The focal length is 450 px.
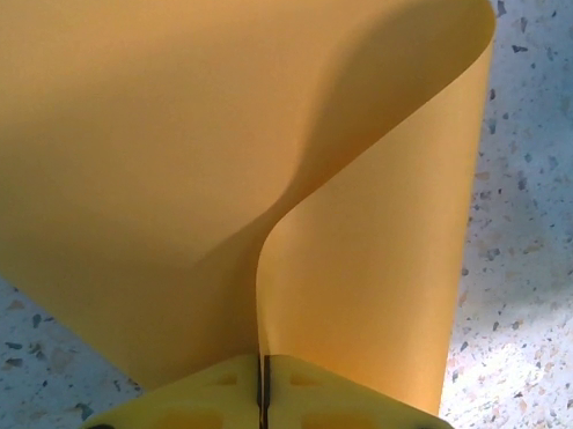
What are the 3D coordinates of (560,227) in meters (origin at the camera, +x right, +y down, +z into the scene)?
(0.069, 0.003, 0.117)

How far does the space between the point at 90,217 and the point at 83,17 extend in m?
0.03

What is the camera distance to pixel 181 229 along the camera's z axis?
0.08 metres

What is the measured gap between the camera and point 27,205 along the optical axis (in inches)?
2.89

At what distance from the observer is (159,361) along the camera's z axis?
0.281ft

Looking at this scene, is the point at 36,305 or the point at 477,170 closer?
the point at 36,305

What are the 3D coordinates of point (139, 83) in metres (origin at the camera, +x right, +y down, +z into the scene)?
(-0.026, -0.023, 0.077)

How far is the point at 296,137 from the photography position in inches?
3.48

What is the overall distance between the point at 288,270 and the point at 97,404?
45mm

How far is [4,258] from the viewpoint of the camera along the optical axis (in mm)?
74

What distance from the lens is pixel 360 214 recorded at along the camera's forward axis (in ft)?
0.30

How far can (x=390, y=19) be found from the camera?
0.09m

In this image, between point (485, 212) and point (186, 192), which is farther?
point (485, 212)

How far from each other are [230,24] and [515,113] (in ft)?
0.23

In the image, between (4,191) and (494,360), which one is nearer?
(4,191)

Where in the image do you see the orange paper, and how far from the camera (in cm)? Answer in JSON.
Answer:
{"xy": [120, 110], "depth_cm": 7.6}

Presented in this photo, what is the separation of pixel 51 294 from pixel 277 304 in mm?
42

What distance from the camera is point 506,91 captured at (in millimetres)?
105
